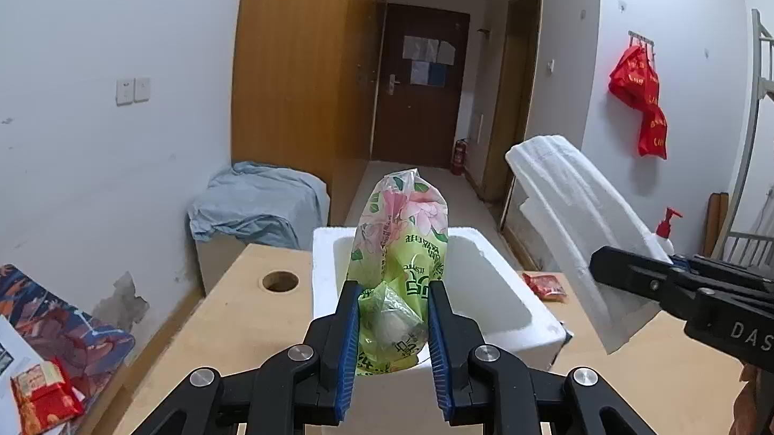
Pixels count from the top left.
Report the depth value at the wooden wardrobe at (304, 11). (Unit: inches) The z-distance from the camera to the wooden wardrobe at (304, 11) is 54.0 inches.
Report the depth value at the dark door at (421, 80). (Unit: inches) The z-distance from the camera to the dark door at (421, 80) is 151.1 inches.
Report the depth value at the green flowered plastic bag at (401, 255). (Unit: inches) The z-distance from the camera to the green flowered plastic bag at (401, 255) is 4.7 inches.
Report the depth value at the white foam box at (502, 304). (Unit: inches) The z-distance from the camera to the white foam box at (502, 304) is 10.2 inches.
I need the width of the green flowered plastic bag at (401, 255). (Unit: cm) To fit around the green flowered plastic bag at (401, 255), the fingers should spread 3.1 centimetres.
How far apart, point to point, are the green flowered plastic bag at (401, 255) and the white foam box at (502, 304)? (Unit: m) The direct distance between the green flowered plastic bag at (401, 255) and the white foam box at (502, 304) works out to 0.179 metres.
